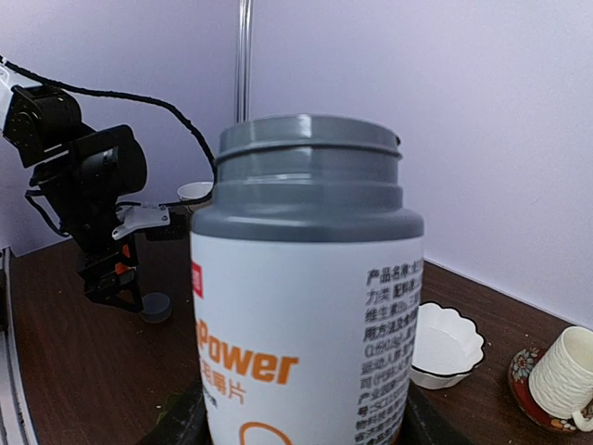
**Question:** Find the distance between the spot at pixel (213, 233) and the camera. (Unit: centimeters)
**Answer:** 5.4 cm

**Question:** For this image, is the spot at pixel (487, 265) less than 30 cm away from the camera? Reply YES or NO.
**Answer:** NO

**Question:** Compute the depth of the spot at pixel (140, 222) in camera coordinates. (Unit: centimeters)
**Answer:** 33.6 cm

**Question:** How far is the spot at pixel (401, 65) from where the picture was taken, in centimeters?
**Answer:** 57.8 cm

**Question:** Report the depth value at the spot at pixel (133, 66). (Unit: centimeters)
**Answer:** 63.4 cm

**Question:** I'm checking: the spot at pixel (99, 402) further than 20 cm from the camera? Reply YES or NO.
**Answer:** YES

